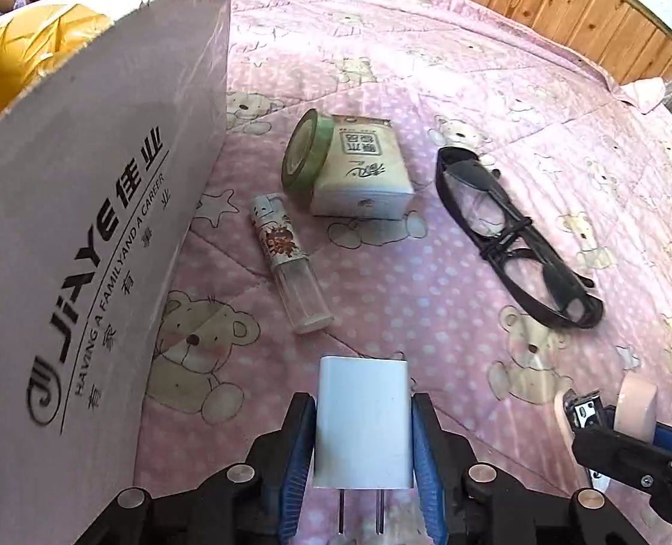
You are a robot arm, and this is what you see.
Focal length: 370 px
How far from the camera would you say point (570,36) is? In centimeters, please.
Roughly 49.2 centimeters
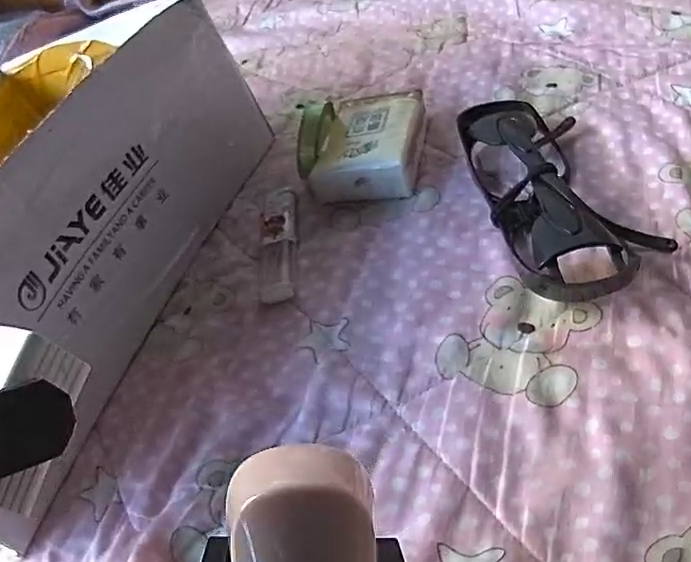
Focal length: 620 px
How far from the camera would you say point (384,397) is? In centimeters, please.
Roughly 24.4 centimeters
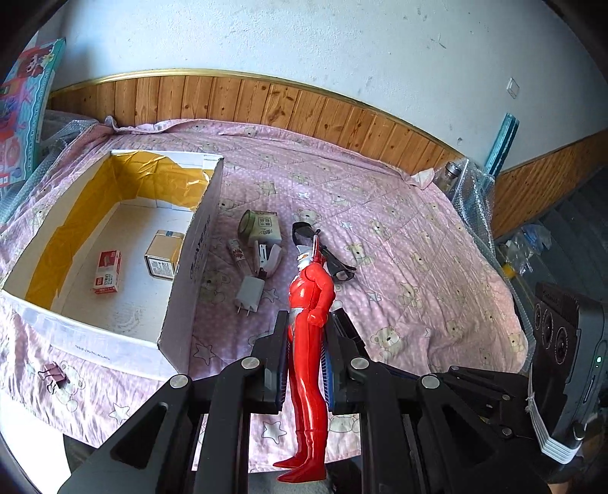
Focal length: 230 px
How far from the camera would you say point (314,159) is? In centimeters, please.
Roughly 71.2 centimeters
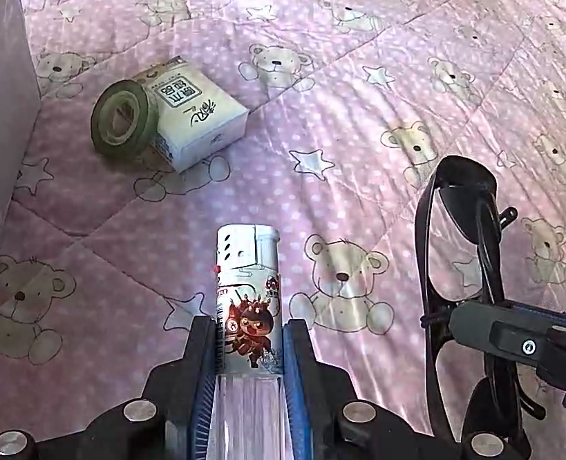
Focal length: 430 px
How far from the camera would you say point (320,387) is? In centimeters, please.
Roughly 9.1 centimeters
